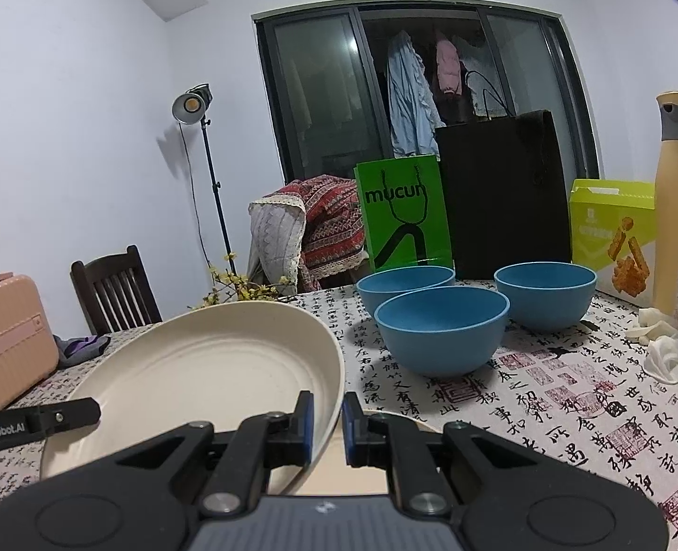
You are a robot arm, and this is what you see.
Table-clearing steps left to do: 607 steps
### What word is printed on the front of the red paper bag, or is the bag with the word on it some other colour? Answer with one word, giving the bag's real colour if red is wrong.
Green

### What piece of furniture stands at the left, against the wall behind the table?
A dark wooden chair

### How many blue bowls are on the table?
There are three blue bowls.

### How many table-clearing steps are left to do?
There are 607 steps left to do.

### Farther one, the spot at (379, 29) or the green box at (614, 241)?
the spot at (379, 29)

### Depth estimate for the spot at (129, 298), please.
1.22 meters

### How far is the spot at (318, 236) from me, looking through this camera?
1.32 meters

